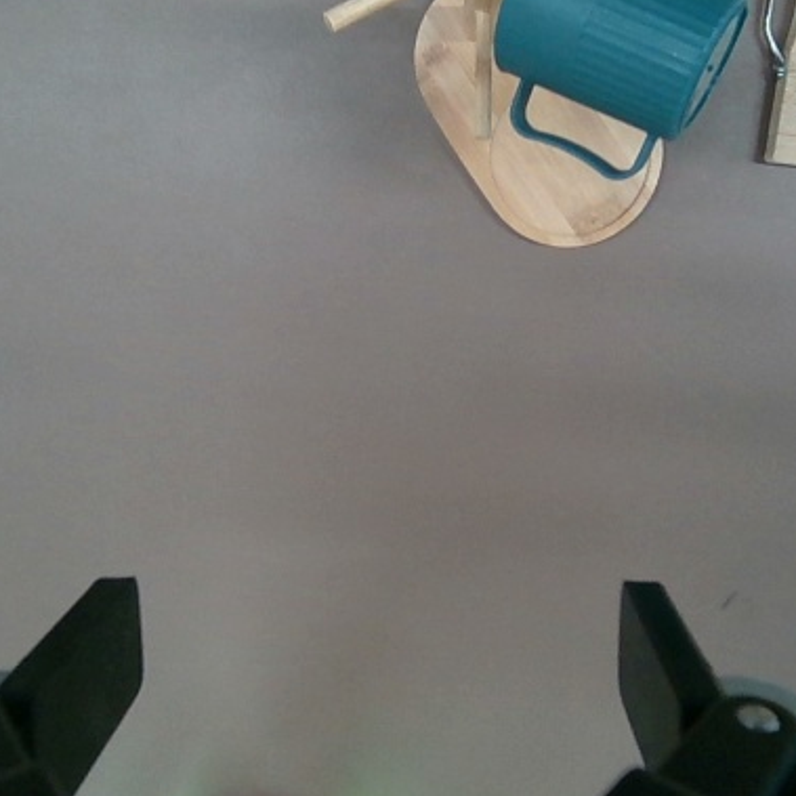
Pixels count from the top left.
[request] Distance of the cup at (618,13) from the gripper fingertips? Use centimeters. Roughly is fine. Leave out the unit.
[reply] 27
